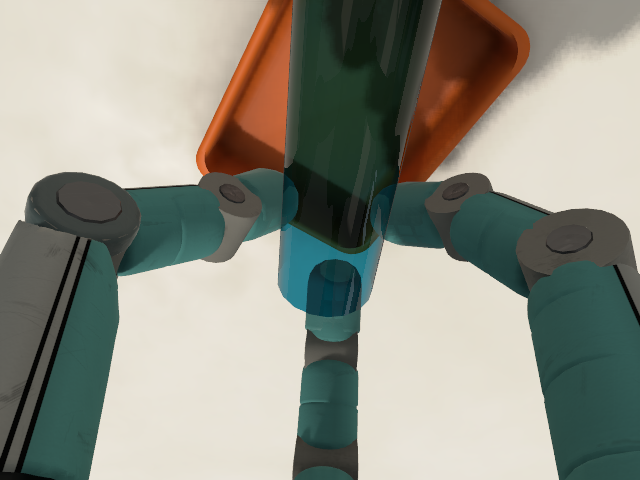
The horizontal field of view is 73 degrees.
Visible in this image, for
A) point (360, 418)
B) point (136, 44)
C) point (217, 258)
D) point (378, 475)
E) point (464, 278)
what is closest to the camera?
point (217, 258)

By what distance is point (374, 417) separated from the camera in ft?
1.23

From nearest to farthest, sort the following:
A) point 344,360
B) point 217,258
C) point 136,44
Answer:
point 217,258 < point 344,360 < point 136,44

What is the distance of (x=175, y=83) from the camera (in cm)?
22.3

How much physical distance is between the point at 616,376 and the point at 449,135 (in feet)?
0.48

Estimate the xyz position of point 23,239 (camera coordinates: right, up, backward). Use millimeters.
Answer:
(-56, 0, -82)

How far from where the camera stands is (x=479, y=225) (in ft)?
0.37

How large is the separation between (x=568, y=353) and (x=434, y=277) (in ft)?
0.69

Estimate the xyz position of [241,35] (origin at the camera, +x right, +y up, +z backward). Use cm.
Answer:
(-3.8, 9.8, -20.8)

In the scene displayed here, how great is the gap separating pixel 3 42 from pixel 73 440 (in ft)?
0.77

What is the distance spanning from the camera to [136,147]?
245 mm

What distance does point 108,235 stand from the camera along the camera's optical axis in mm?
90

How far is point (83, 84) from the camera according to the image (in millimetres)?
227

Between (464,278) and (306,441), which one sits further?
(464,278)

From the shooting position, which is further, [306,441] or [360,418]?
[360,418]

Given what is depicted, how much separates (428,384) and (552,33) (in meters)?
0.26

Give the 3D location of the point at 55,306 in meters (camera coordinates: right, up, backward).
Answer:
(-0.044, -0.011, -0.072)

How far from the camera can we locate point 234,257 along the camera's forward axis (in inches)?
11.23

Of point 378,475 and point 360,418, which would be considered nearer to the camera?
point 360,418

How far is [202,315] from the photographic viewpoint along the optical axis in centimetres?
31.8

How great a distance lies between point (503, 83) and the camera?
0.586 ft

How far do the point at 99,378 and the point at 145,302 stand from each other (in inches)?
10.19

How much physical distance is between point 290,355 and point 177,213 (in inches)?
9.75
